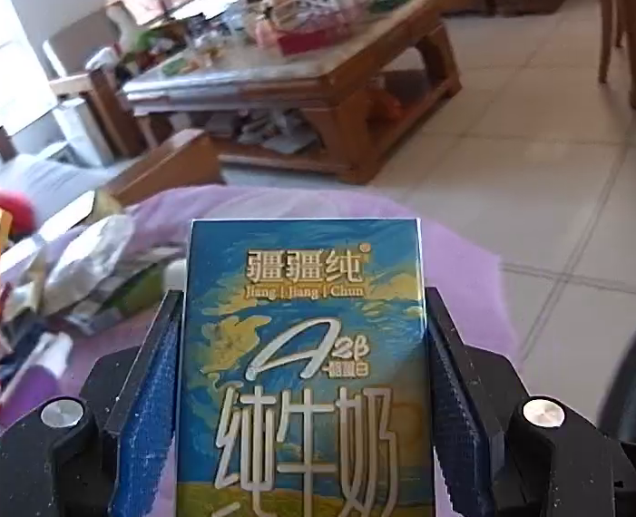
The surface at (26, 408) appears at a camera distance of 0.3 meters.
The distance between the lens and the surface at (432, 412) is 0.1 meters.
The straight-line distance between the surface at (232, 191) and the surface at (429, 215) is 1.2 meters.
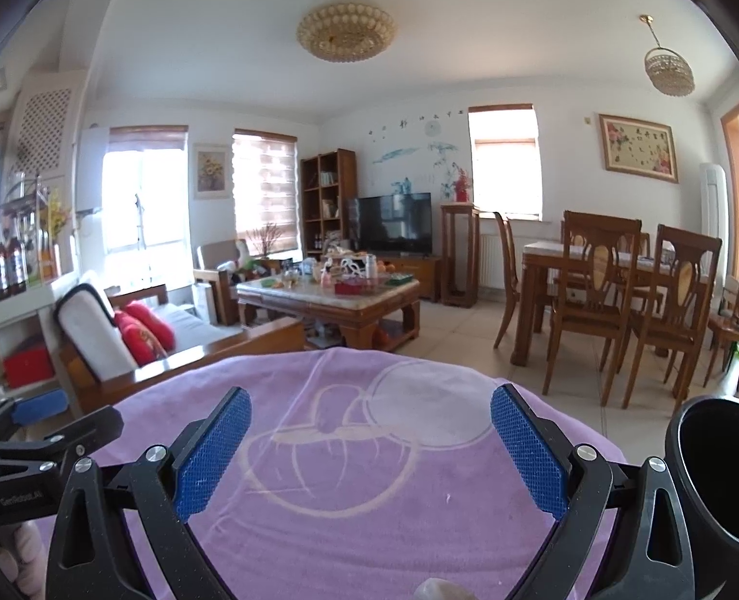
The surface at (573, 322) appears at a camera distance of 1.3 meters.
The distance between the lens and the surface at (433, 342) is 2.2 meters.
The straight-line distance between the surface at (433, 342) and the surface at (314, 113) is 3.9 meters.
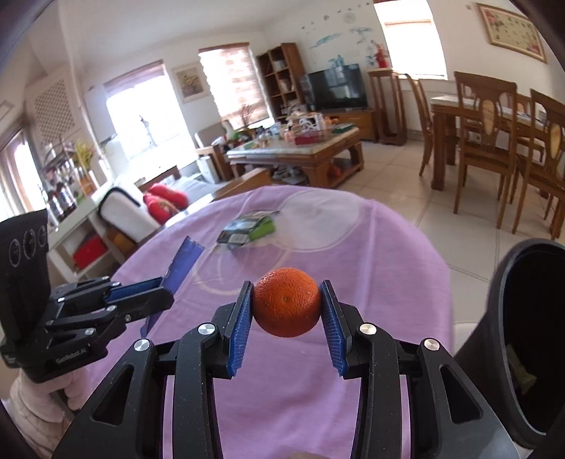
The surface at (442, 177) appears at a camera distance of 1.5 meters.
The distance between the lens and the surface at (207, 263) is 0.3 meters.
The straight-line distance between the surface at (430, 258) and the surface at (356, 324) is 0.2 meters.
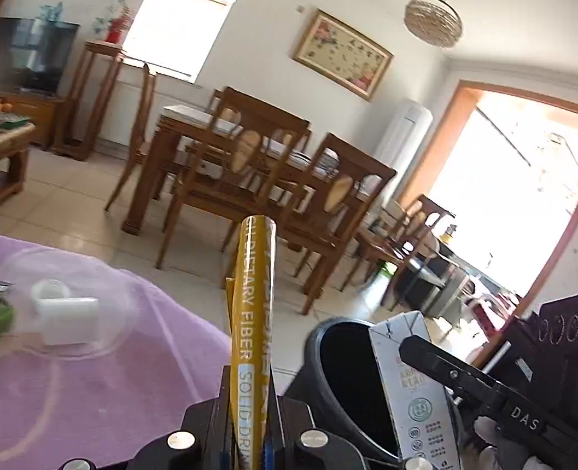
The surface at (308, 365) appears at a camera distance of 0.4 meters.
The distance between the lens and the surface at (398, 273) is 2.8 meters.
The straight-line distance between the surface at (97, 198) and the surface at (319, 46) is 2.6 meters.
